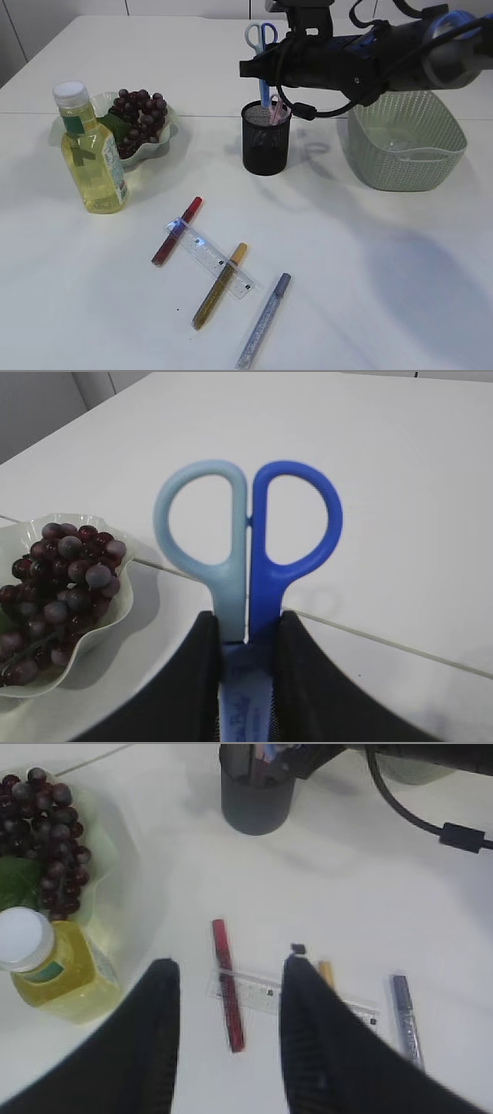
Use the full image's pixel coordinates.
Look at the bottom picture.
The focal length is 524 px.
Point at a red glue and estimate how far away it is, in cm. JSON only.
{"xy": [226, 986], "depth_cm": 52.4}
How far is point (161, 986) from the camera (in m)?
0.102
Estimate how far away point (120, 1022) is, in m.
0.089
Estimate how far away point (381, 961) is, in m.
0.540
